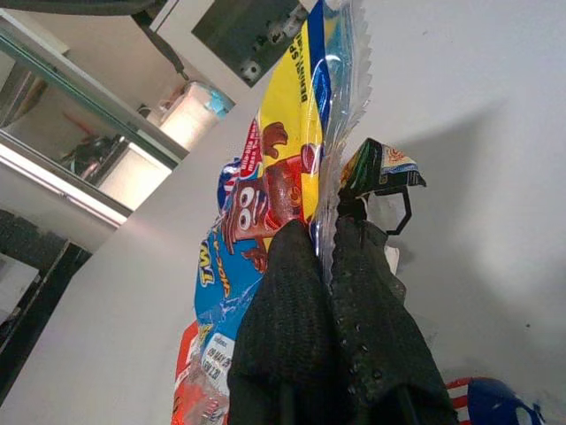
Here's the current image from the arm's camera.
Tell me how far into the scene the blue-and-yellow plastic snack wrapper seen at [266, 186] sits, measured from the camera. Use centimetres. Just the number. 13
Distance of the spot at pixel [302, 213] from the lens in centimetres? Just the number. 11
Seen from the camera, which is farther off, the spot at pixel [304, 95] or the spot at pixel [11, 46]? spot at pixel [11, 46]
Camera-to-spot at pixel [225, 262] range in centimetres? Just the number. 15
Tell me the distance from the viewpoint to the spot at pixel [550, 287]. Use centimetres. Just the number. 10
Find the depth of the spot at pixel [146, 143]. Use centimetres. Just the number. 131
Check whether the distance from the camera to the spot at pixel [95, 104] is below 70 centimeters. no
Quick check: how far is the spot at pixel [304, 95] from the blue-and-yellow plastic snack wrapper seen at [266, 186] in centimetres? Just the number. 3
